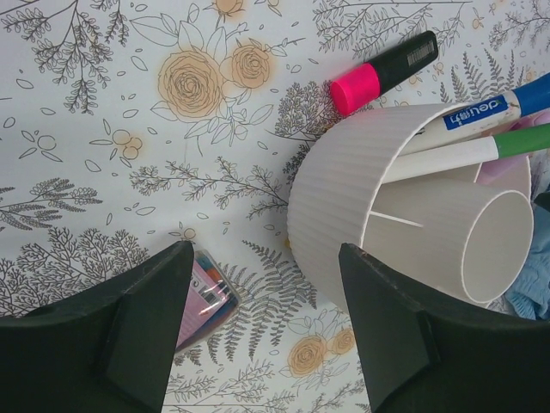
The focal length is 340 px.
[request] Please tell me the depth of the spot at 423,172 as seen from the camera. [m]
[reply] ~0.182 metres.
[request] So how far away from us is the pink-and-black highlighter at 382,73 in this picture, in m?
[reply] ~0.243 metres.
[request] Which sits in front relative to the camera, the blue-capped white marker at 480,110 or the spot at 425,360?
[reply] The spot at 425,360.
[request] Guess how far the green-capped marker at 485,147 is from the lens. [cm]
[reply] ~16.9 centimetres.
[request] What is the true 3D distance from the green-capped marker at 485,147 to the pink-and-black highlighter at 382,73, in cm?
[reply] ~10.3 centimetres.
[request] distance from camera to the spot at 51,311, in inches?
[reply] ~2.9 inches.
